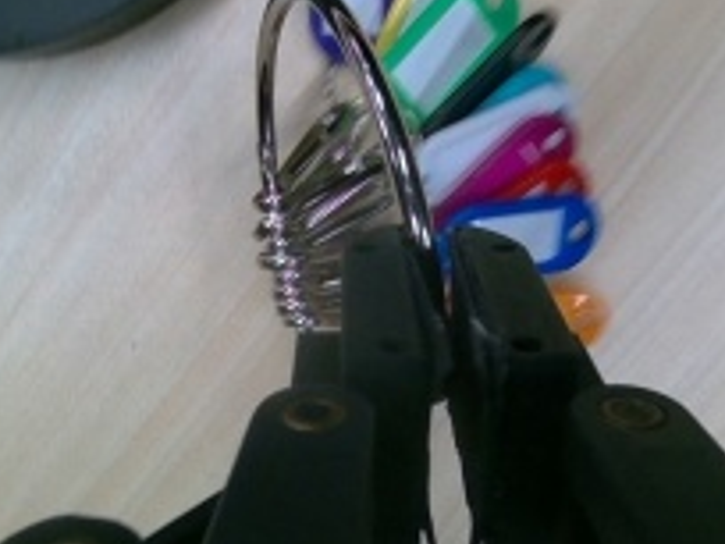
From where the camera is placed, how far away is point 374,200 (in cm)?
18.4

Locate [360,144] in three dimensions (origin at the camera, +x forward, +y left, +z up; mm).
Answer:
(186, 1, 31)

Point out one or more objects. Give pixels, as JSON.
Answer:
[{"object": "large metal key ring", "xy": [335, 112]}]

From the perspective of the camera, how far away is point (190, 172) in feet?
0.65

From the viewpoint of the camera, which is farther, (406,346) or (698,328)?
(698,328)

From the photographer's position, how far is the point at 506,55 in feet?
0.62

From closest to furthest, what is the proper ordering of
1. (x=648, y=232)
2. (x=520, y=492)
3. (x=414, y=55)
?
1. (x=520, y=492)
2. (x=414, y=55)
3. (x=648, y=232)

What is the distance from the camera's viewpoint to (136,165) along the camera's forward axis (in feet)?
0.65

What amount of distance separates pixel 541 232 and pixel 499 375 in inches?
4.89

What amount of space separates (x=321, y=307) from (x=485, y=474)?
4.34 inches

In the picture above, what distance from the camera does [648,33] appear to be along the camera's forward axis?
0.648 ft

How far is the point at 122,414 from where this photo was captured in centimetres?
21.3

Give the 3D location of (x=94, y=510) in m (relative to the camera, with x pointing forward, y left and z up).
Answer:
(0.219, 0.076, -0.067)

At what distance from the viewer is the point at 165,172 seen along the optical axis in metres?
0.20

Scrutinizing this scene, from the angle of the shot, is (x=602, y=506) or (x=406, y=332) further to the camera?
(x=406, y=332)

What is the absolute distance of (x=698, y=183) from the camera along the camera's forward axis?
207mm

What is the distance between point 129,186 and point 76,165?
14mm
